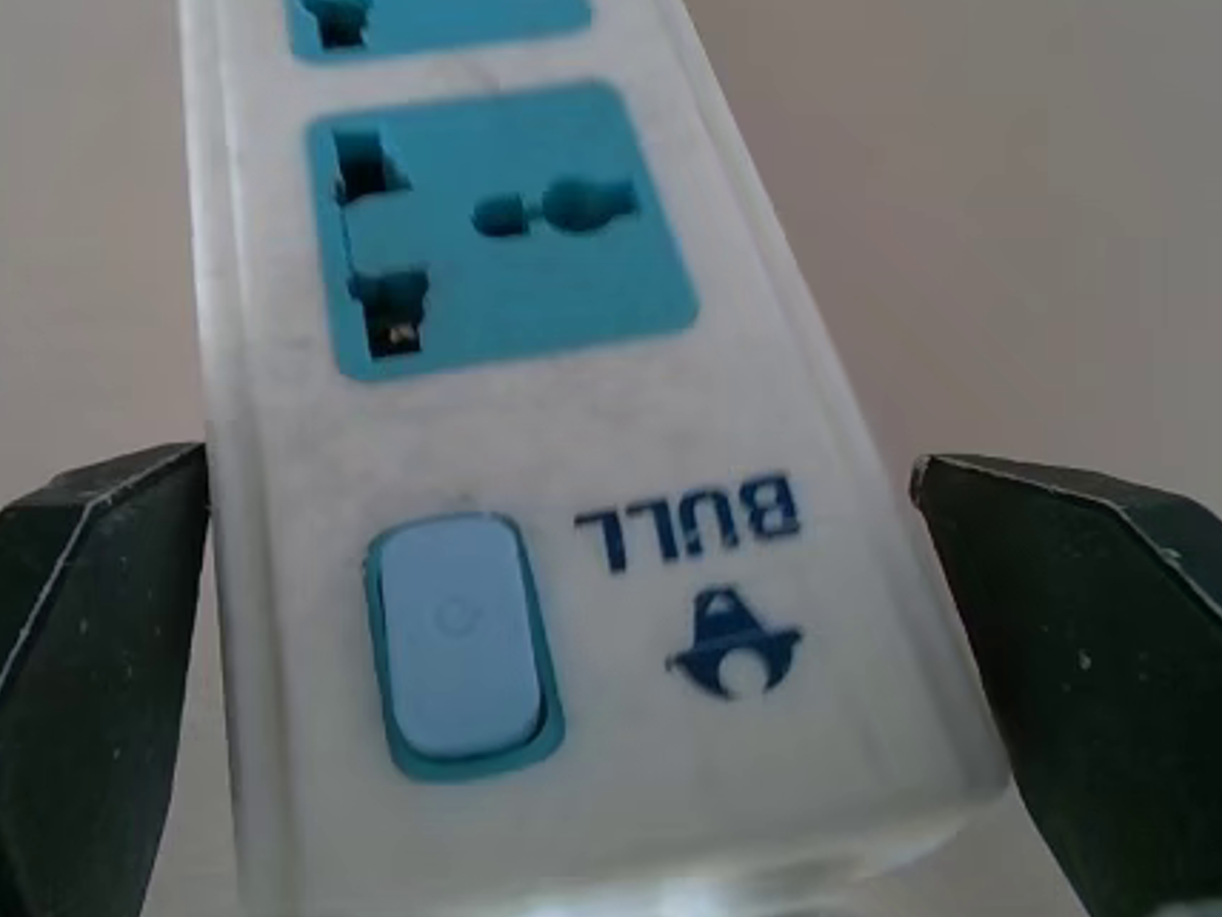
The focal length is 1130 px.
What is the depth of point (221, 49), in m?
0.119
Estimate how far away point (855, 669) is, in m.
0.084
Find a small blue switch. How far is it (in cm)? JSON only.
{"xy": [458, 641], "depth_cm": 8.4}
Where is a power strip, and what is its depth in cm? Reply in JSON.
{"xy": [495, 261], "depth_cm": 10.4}
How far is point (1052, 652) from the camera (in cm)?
7.8
